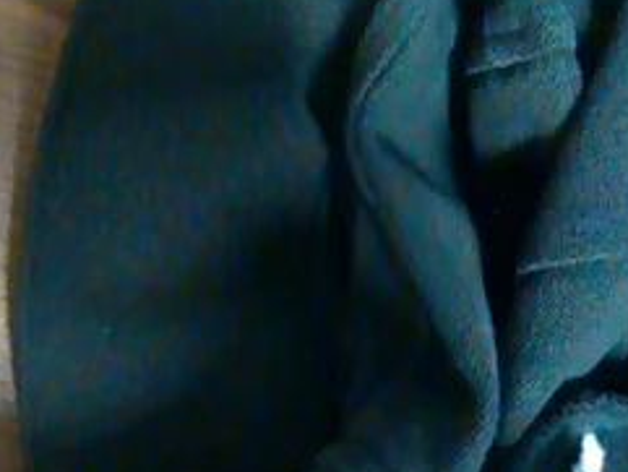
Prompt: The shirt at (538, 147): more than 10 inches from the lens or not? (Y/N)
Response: N

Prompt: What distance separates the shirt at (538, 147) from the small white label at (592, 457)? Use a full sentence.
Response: The segment joining the shirt at (538, 147) and the small white label at (592, 457) has a length of 2.4 inches.

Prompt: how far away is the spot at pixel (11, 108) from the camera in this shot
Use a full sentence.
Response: The spot at pixel (11, 108) appears at a camera distance of 6.0 inches.

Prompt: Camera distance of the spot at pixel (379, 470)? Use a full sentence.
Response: The spot at pixel (379, 470) appears at a camera distance of 5.2 inches.

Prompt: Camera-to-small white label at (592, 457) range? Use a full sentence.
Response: The small white label at (592, 457) lies at roughly 6.3 inches from the camera.

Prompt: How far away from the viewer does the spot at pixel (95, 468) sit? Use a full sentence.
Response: In camera coordinates, the spot at pixel (95, 468) has a depth of 6.0 inches.

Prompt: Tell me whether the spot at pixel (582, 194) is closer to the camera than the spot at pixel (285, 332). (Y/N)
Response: Y

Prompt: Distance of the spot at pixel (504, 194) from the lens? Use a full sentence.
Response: The range from the camera to the spot at pixel (504, 194) is 6.0 inches.

